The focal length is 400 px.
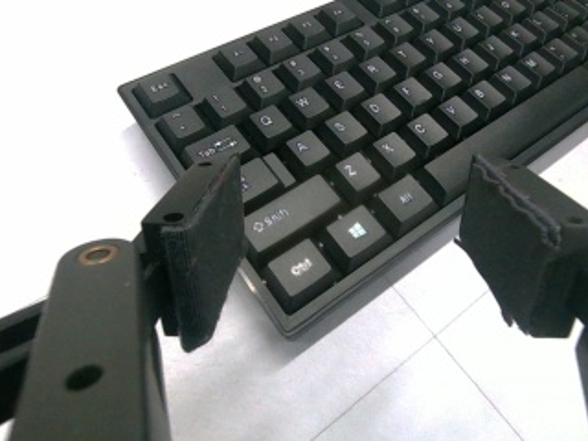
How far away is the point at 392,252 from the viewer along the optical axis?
13.9 cm

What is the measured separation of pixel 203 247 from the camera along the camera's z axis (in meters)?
0.083

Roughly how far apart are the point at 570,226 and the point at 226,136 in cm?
12.2

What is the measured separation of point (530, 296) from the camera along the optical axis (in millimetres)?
76

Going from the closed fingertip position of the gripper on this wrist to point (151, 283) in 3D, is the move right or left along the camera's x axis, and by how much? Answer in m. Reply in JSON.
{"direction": "left", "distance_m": 0.040}

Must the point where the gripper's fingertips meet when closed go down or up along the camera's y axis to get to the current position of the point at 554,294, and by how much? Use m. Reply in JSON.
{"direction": "down", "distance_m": 0.019}

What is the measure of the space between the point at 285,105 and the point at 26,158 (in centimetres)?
11.1

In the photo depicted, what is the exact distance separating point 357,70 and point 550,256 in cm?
13.2

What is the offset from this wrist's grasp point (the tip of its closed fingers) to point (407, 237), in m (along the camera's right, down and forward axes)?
(0.027, 0.011, 0.035)

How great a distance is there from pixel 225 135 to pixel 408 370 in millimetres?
110

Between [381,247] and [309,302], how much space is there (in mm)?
32

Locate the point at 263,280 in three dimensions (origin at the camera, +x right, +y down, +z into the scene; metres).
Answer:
(-0.010, 0.020, 0.135)

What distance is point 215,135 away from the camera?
15.8 cm

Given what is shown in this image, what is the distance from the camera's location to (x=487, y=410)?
0.414 ft

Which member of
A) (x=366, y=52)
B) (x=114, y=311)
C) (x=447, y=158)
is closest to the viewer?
(x=114, y=311)

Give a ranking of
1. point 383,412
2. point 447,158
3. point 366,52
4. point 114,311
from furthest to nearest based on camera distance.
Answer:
point 366,52 > point 447,158 > point 383,412 > point 114,311

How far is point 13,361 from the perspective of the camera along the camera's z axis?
0.068 metres

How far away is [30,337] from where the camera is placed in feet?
0.245

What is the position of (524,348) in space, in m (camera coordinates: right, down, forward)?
(0.083, 0.046, 0.136)

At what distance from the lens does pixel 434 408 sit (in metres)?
0.127

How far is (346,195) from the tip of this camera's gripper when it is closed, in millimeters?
43

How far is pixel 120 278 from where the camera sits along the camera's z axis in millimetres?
71

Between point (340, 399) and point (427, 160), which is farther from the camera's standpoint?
point (427, 160)

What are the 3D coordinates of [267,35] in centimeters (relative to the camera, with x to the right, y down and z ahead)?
(-1.2, -8.5, 18.6)

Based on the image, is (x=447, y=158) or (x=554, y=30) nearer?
(x=447, y=158)

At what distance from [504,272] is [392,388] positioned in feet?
0.212

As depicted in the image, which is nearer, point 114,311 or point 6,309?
point 114,311
